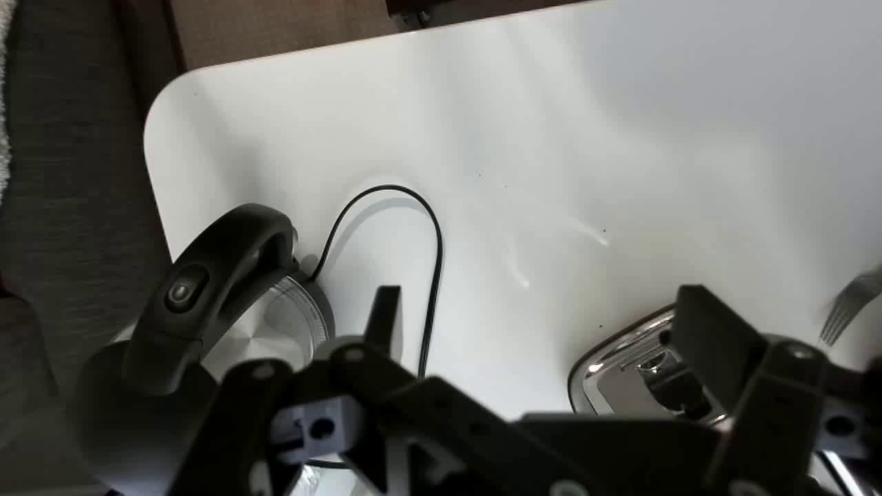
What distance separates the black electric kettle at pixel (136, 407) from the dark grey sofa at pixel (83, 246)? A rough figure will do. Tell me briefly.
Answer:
Around 83 cm.
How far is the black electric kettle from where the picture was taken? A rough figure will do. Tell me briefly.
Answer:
About 32 cm.
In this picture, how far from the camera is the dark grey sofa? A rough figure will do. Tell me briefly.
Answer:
I'd estimate 97 cm.
